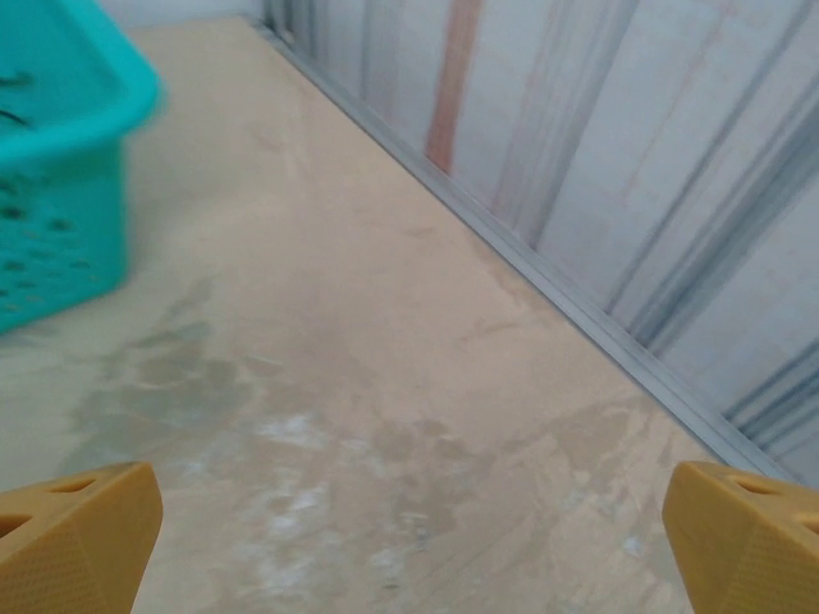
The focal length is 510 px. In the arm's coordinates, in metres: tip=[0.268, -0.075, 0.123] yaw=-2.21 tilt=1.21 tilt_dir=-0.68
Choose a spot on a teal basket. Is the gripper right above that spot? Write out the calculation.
Teal basket: pixel (78, 86)
Spot straight below the gripper: (377, 611)
Offset right in the image ~ -0.162 m
Offset up in the image ~ 0.204 m
Image right, in the arm's axes = (cos(yaw), sin(yaw)) = (cos(-2.21), sin(-2.21)) = (-0.597, -0.803)
Image up, in the arm's axes = (-sin(yaw), cos(yaw)) = (0.803, -0.597)
Move = offset right * image right + offset up * image up = -0.162 * (-0.597, -0.803) + 0.204 * (0.803, -0.597) = (0.261, 0.008) m
Goal = tip + move = (0.268, -0.075) + (0.261, 0.008) = (0.529, -0.067) m
Distance to move = sqrt(0.261**2 + 0.008**2) = 0.261 m
Lined up (within 0.02 m)? 0.261 >= 0.02, so no
